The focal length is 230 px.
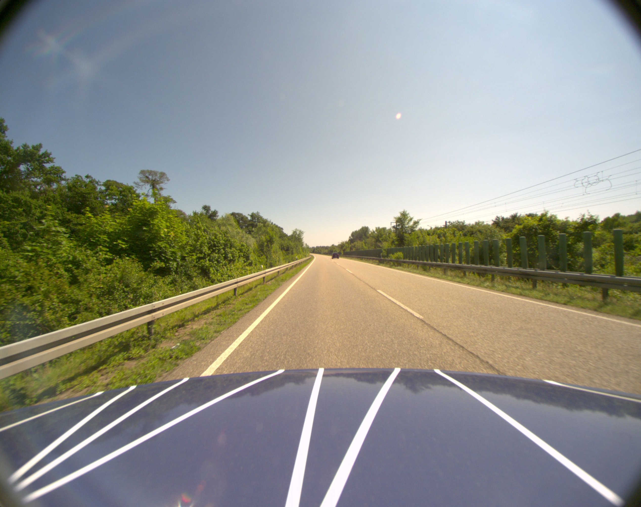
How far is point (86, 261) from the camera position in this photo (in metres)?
6.70

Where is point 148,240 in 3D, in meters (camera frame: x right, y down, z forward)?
(-6.35, -0.58, 8.26)

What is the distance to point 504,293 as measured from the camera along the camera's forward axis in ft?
26.8

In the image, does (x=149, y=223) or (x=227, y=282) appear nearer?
(x=149, y=223)

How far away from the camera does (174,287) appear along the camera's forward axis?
9290 mm

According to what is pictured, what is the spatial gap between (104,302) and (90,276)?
1697mm

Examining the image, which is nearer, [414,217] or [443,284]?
[443,284]

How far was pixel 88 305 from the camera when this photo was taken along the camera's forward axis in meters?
5.38

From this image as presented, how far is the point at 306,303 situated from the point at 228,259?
884 centimetres

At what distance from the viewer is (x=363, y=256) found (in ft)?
129

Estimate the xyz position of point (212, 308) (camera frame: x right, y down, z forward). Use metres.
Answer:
(-3.62, 1.75, 7.48)

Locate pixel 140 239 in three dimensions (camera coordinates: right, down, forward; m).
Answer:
(-6.77, -0.63, 8.40)

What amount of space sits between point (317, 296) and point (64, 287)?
7.20m

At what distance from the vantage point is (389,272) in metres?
17.3

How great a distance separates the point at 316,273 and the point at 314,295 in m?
9.54

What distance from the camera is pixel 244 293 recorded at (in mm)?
10166

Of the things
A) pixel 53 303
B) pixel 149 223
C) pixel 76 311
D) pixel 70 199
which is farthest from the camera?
pixel 70 199

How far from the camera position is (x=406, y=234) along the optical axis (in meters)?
29.7

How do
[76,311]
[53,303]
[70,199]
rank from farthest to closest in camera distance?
[70,199] > [76,311] > [53,303]

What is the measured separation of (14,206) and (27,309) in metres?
25.2

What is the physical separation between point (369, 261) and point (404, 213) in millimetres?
8185

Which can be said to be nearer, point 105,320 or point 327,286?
point 105,320

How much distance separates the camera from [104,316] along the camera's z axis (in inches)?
216
